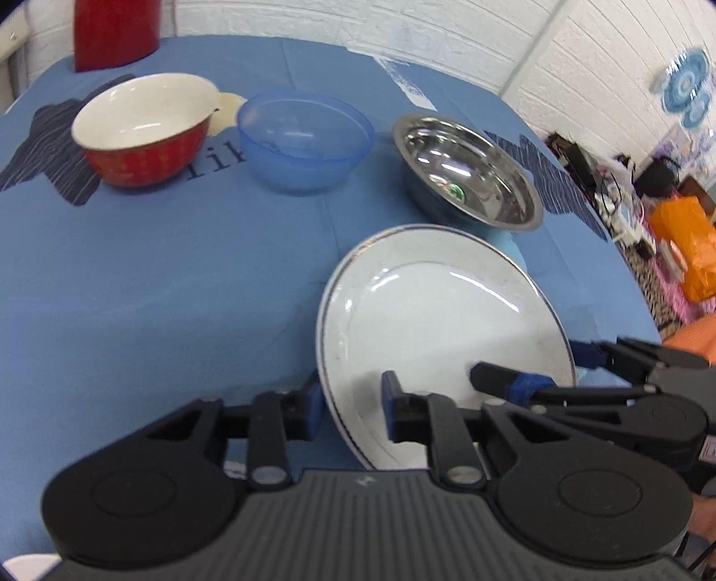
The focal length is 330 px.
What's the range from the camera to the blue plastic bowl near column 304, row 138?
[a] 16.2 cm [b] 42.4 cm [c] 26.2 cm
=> c
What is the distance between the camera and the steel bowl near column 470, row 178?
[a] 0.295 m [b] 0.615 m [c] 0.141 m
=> a
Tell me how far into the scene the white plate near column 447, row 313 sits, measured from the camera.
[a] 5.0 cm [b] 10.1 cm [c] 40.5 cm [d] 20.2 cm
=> d
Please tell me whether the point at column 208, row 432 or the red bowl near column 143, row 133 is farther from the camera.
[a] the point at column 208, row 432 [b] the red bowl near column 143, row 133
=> b
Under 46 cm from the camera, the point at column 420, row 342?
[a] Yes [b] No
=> a
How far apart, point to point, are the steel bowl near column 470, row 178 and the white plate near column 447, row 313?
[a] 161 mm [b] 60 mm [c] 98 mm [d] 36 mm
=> a
